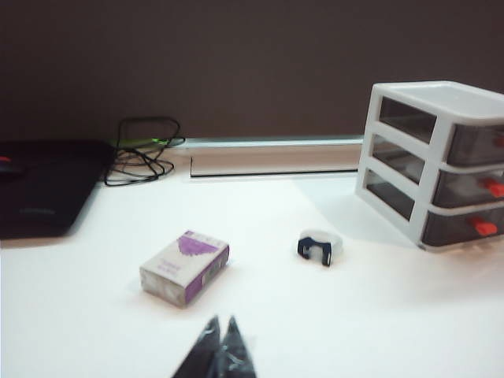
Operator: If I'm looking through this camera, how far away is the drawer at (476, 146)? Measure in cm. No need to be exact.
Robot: 36
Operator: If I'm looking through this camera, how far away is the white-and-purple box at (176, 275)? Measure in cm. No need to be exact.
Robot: 32
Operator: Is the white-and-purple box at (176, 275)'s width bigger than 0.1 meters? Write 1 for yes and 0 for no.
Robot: 0
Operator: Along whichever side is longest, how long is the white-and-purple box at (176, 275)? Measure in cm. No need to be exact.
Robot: 8
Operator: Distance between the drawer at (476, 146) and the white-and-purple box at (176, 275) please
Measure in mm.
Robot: 316
